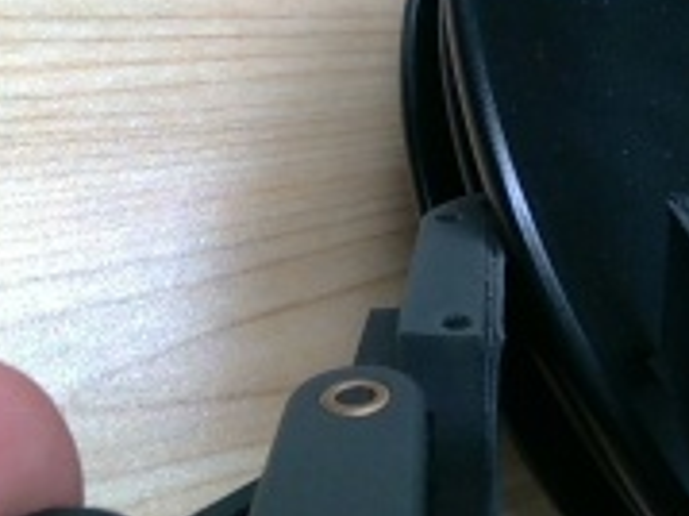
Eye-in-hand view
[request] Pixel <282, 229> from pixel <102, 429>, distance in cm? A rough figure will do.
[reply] 4 centimetres
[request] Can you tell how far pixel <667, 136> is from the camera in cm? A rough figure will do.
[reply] 15 centimetres
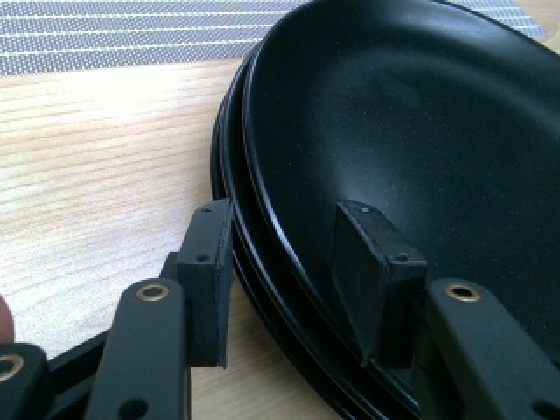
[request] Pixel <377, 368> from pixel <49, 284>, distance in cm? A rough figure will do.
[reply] 10 centimetres
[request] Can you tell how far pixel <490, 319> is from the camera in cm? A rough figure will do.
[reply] 6 centimetres
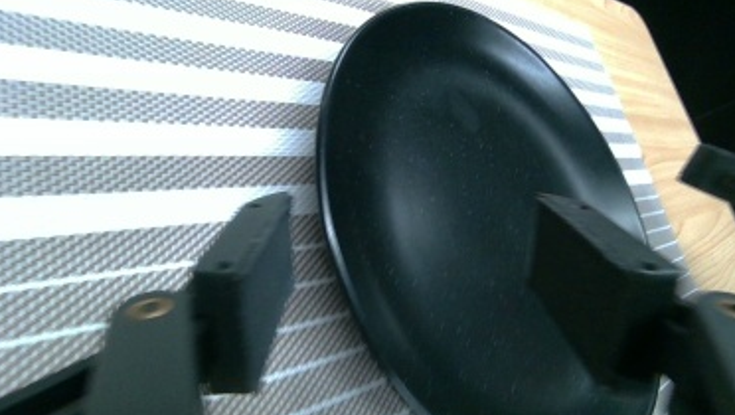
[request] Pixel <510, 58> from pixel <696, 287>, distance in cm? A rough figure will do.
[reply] 24 centimetres
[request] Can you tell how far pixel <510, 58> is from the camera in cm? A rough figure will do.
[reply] 23 centimetres
